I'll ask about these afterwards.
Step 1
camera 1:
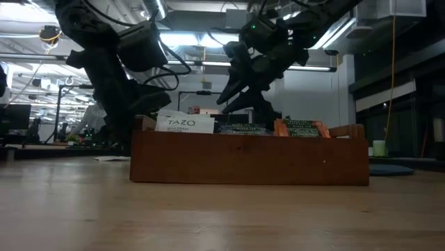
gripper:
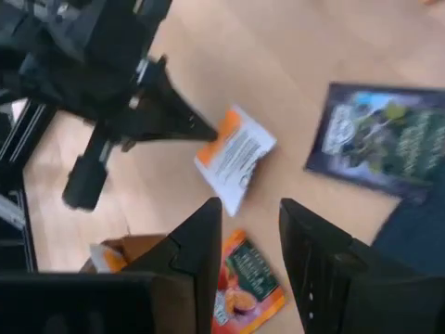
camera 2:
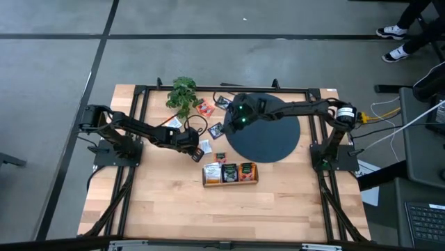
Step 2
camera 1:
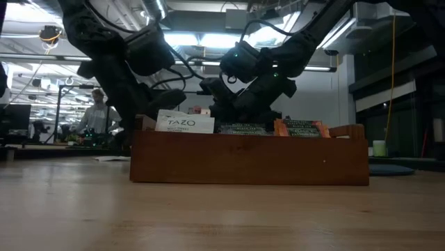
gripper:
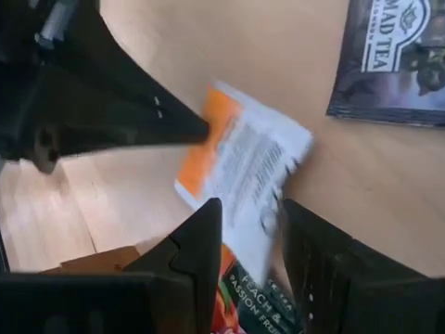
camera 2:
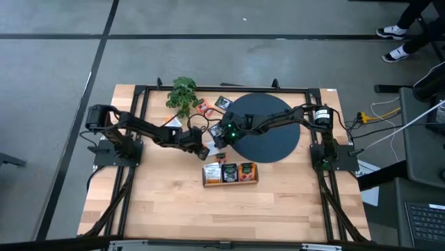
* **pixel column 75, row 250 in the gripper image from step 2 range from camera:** 0.27 m.
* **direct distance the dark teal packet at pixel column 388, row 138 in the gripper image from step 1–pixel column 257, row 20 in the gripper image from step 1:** 0.15 m.
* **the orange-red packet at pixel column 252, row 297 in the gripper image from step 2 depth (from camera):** 0.14 m.
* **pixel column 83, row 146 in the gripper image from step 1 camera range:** 0.43 m.
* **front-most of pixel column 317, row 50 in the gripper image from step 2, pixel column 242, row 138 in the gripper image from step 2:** Pixel column 317, row 50 in the gripper image from step 2.
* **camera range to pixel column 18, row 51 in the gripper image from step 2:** 0.11 m.
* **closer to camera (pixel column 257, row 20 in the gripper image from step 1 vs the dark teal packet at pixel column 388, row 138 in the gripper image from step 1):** The dark teal packet at pixel column 388, row 138 in the gripper image from step 1.
